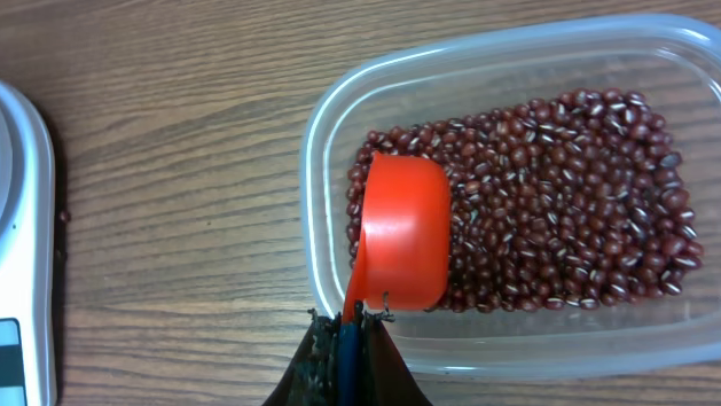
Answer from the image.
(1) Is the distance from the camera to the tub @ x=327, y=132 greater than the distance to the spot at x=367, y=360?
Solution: yep
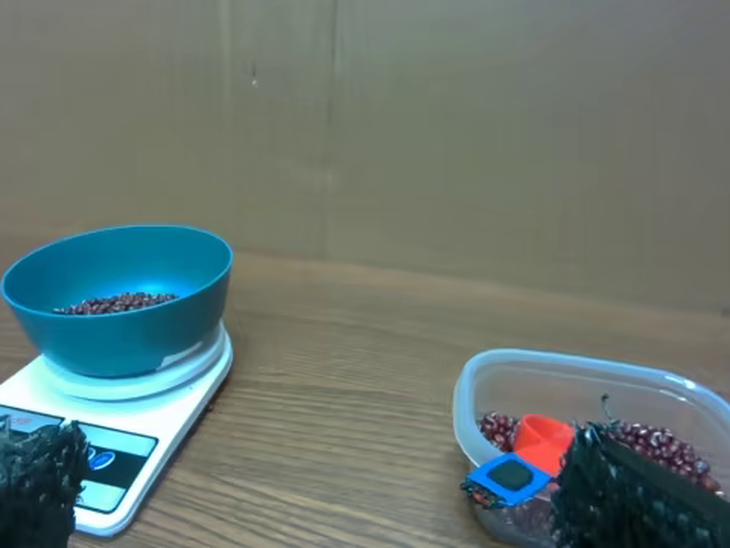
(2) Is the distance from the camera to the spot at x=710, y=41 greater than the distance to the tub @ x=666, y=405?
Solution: yep
